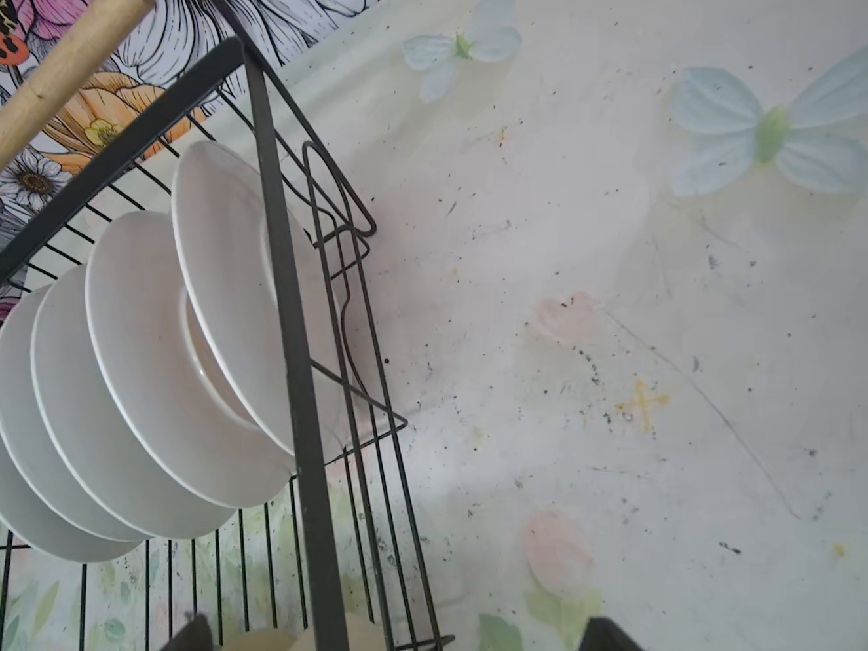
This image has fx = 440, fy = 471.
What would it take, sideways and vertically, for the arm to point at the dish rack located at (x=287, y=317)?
Left: 1.6 inches, up: 1.4 inches.
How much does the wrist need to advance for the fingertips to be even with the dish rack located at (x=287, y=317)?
4.0 inches.
